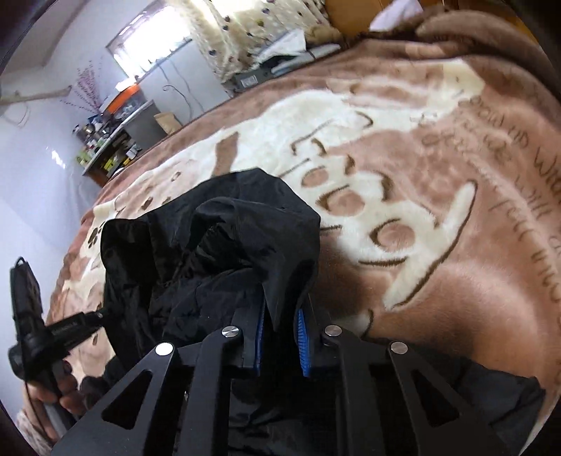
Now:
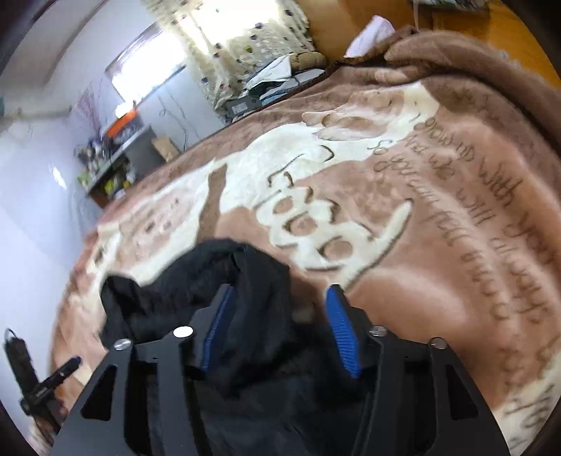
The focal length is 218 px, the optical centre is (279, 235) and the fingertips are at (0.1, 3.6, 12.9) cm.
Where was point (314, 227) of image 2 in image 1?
[360, 205]
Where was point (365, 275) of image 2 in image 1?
[435, 273]
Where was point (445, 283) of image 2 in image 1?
[519, 286]
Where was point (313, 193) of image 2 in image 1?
[354, 163]
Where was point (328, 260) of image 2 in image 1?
[386, 250]
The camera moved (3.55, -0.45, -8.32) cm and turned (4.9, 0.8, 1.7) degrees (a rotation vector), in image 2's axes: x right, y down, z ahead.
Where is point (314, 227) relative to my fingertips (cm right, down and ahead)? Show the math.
Match in image 1: (360, 205)
Lens distortion: too large to triangulate
Depth by eye ≈ 30.8 cm
Right of the camera ≈ 5.0 cm
Down from the camera ≈ -1.3 cm
Offset = (right, down, depth) − fingertips = (5.0, -1.3, 30.8) − (0.1, 3.6, 12.9) = (4.9, -4.9, 17.9) cm
Between the fingers? no
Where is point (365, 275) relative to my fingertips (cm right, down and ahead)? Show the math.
Match in image 1: (435, 273)
Lens distortion: too large to triangulate
Depth by eye ≈ 23.0 cm
Right of the camera ≈ 9.8 cm
Down from the camera ≈ 4.5 cm
Offset = (right, down, depth) − fingertips = (9.8, 4.5, 23.0) − (0.1, 3.6, 12.9) = (9.7, 0.9, 10.1) cm
Between the fingers? no
